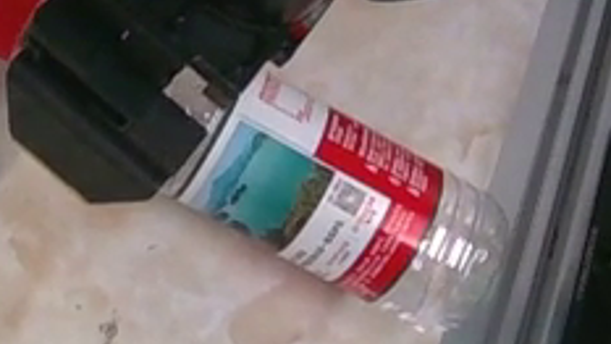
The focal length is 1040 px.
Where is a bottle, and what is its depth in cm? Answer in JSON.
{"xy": [302, 179], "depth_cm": 38.9}
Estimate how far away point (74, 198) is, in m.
0.42
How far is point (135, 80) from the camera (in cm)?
30.8
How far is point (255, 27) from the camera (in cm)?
30.7
